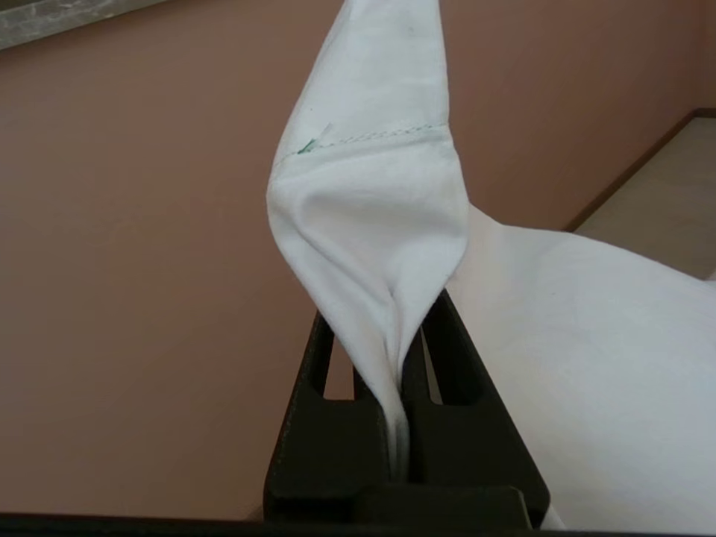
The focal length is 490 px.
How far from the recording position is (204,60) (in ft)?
2.381

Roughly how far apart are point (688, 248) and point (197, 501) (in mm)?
1609

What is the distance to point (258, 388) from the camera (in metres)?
0.962

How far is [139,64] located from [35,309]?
1.229 ft

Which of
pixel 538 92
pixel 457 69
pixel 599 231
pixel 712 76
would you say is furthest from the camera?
pixel 712 76

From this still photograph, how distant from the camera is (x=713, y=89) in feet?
7.172

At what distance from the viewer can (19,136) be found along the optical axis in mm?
595

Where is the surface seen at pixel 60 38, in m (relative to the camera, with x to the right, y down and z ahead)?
(-0.378, -0.292, 0.597)

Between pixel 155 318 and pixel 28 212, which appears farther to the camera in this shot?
pixel 155 318

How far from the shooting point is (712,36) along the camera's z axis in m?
2.073

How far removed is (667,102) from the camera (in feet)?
6.389

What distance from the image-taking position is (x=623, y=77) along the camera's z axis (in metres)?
1.665

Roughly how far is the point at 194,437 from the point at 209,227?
399mm

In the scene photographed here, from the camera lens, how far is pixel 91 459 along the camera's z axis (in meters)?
0.765

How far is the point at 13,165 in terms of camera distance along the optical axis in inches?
23.56

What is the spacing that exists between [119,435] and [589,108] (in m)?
1.593

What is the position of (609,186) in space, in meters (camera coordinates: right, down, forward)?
(0.919, -0.303, 1.829)

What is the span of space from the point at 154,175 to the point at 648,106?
183.9 centimetres

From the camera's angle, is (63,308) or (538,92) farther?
(538,92)

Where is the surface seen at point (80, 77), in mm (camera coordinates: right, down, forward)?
(-367, -253, 622)

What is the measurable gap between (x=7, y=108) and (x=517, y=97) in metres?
1.167

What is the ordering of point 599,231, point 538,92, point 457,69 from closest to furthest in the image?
point 457,69
point 538,92
point 599,231

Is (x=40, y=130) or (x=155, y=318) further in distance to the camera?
(x=155, y=318)
